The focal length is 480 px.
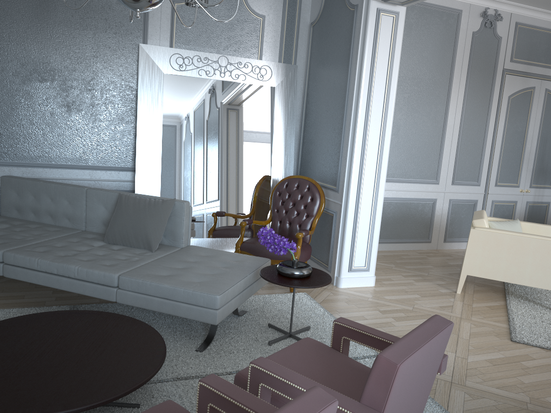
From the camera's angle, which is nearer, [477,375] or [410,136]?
[477,375]

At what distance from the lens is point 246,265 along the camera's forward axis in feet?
9.52

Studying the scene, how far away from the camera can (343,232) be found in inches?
148

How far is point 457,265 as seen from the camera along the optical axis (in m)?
4.76

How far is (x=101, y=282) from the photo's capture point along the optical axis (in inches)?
101

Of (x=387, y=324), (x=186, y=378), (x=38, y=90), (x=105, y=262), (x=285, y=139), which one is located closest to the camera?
(x=186, y=378)

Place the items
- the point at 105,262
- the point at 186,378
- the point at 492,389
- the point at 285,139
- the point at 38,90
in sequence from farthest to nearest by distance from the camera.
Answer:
the point at 285,139 > the point at 38,90 > the point at 105,262 > the point at 492,389 > the point at 186,378

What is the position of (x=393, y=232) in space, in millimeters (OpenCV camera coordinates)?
(1267, 365, 5143)

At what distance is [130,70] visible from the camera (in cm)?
390

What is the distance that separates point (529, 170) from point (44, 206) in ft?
17.2

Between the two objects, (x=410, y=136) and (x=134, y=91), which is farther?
(x=410, y=136)

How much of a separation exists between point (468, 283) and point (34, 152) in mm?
3781

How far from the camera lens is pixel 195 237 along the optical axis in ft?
13.5

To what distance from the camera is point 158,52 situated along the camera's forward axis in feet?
12.8

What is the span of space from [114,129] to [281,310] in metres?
2.04

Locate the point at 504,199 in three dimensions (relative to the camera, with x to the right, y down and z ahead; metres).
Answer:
(2.71, 0.02, 5.65)

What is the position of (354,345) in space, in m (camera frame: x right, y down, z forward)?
(0.45, 0.85, 2.75)

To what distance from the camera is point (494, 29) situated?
5.17 m

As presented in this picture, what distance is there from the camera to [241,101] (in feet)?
13.8

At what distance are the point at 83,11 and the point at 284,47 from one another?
1.71m

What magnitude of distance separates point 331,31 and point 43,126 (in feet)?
8.01

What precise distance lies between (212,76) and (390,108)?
1.52m

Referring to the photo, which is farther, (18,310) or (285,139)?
(285,139)
